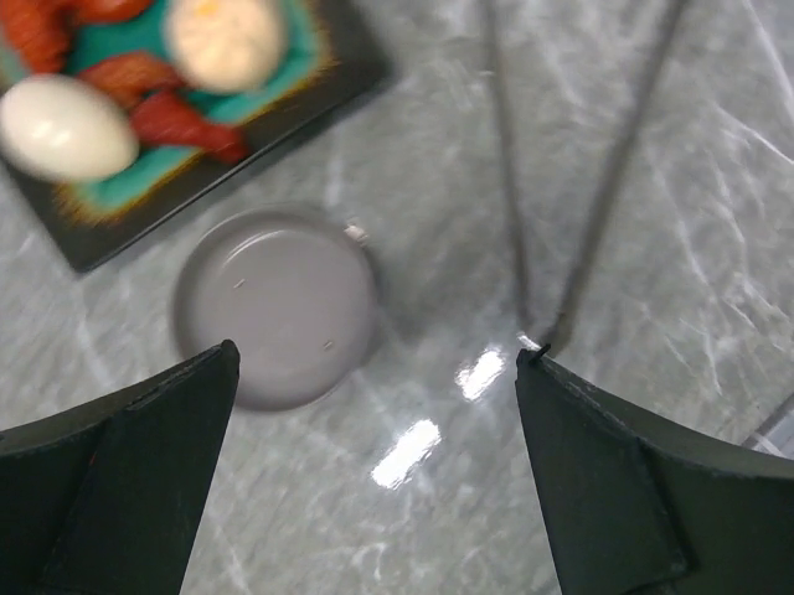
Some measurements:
How big is the sideways gap from the hand to the square plate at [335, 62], and which way? Looks like 2.8 cm to the left.
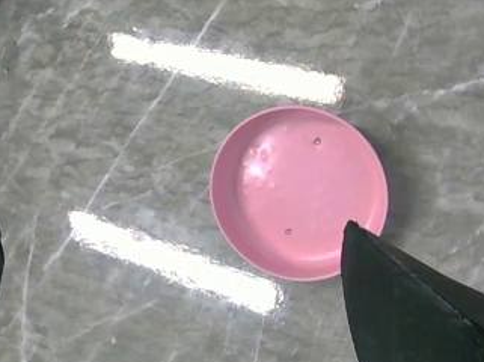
How big is the sideways gap from the hand to the plate at [296, 174], and which way? Looks like 7.4 cm to the right.
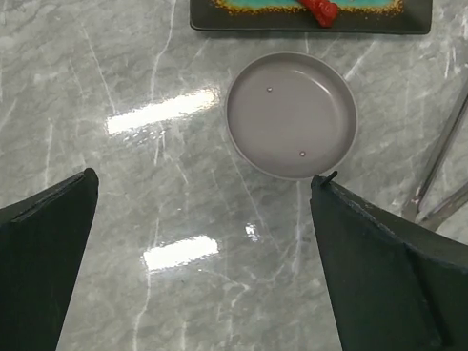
How big is the sideways gap from the hand to the square plate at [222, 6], and which way? Looks like 0.7 cm to the right.
